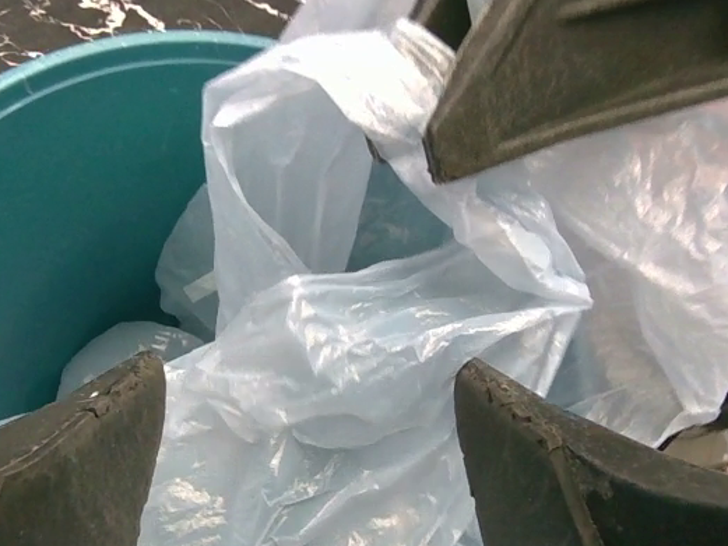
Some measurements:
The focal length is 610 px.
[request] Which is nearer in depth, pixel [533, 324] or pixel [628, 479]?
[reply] Pixel [628, 479]
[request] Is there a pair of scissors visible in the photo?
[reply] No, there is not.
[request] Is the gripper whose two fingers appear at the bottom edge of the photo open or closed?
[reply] The gripper is open, with its two fingers apart.
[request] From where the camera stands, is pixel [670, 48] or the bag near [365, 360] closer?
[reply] Pixel [670, 48]
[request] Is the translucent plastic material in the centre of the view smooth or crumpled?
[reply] Crumpled and wrinkled
